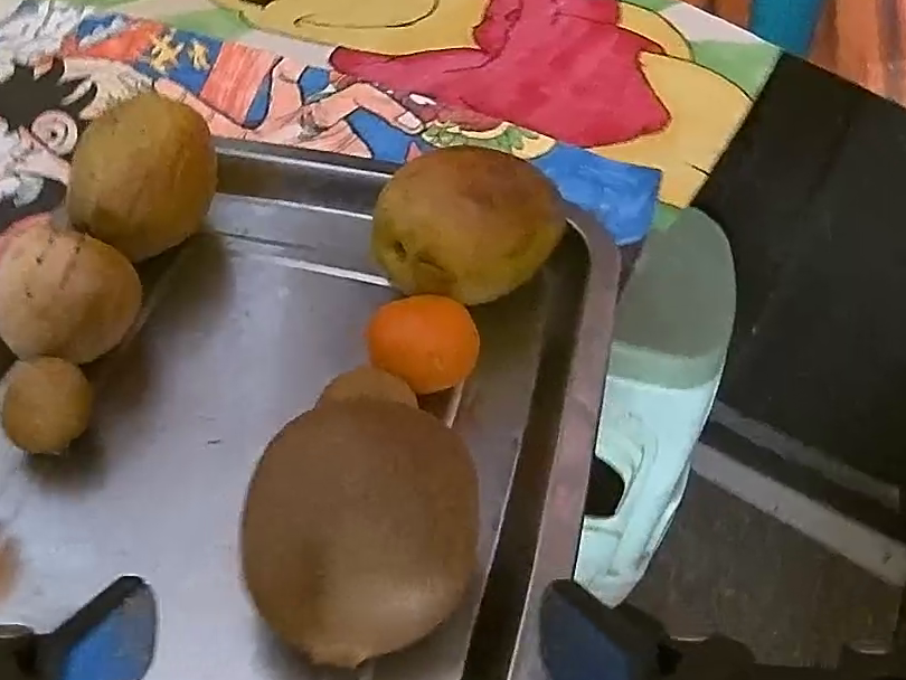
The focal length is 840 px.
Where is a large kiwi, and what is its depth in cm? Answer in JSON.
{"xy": [361, 532], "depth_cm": 18.0}
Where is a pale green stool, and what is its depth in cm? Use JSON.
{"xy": [661, 406], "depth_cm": 66.0}
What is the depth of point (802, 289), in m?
0.81
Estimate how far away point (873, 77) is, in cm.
61.2
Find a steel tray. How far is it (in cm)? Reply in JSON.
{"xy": [225, 339], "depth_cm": 27.4}
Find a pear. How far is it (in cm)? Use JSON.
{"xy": [468, 224], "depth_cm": 24.5}
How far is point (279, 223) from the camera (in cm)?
31.2
